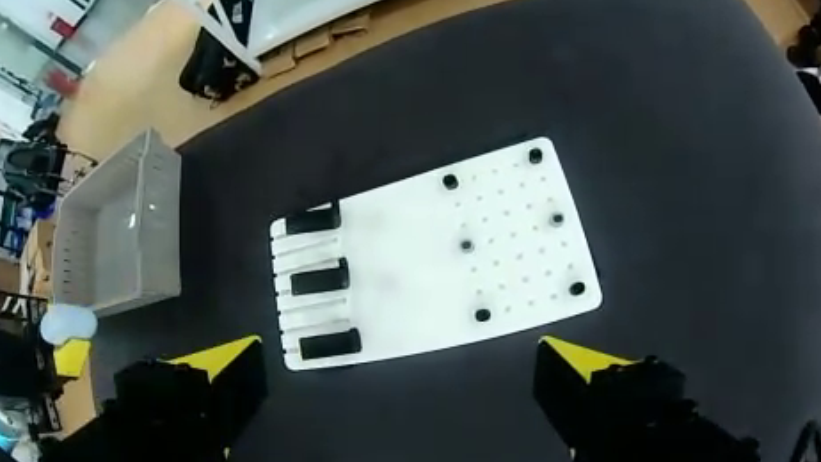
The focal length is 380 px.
Input: Do you know how wide the white board is in centimeters? Round it. Just the number.
Output: 16
Input: Work out how far the white board is from the camera's viewpoint. Answer in centimeters. Round it. Just the number.
Output: 33
